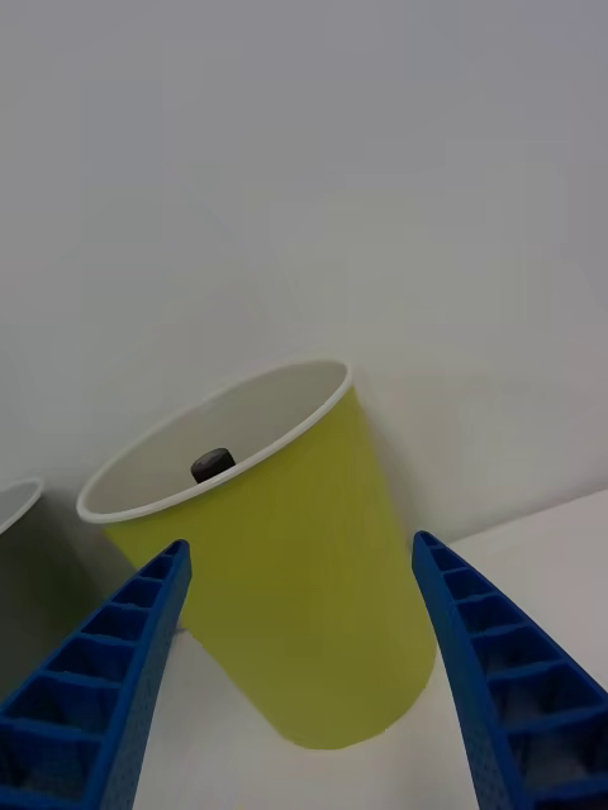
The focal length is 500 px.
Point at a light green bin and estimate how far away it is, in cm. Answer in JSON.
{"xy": [310, 595], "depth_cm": 29.2}
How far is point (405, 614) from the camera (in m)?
0.344
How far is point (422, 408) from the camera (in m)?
0.437
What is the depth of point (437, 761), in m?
0.306
